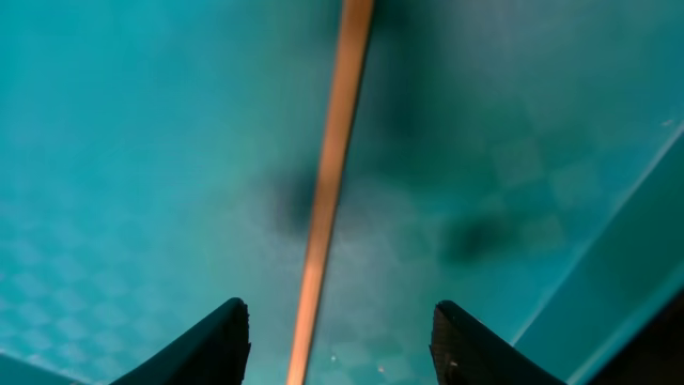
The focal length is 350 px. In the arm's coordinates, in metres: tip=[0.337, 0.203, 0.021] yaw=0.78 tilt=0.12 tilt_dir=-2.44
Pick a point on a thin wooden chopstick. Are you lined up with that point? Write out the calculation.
Thin wooden chopstick: pixel (350, 39)
Where the gripper would land: (347, 264)
Error right in the picture ≈ 0.000 m
Error up in the picture ≈ 0.070 m
Picture right, in the arm's axes = (cos(yaw), sin(yaw)) = (cos(0.78), sin(0.78)) = (0.711, 0.703)
Picture up, in the arm's axes = (-sin(yaw), cos(yaw)) = (-0.703, 0.711)
Move = error right · picture right + error up · picture up = 0.000 · (0.711, 0.703) + 0.070 · (-0.703, 0.711) = (-0.049, 0.050) m
Goal = tip + move = (0.337, 0.203) + (-0.049, 0.050) = (0.288, 0.253) m
Length of the move = √((-0.049)² + 0.050²) = 0.070 m
Lined up (within 0.02 m)? 0.070 ≥ 0.02, so no
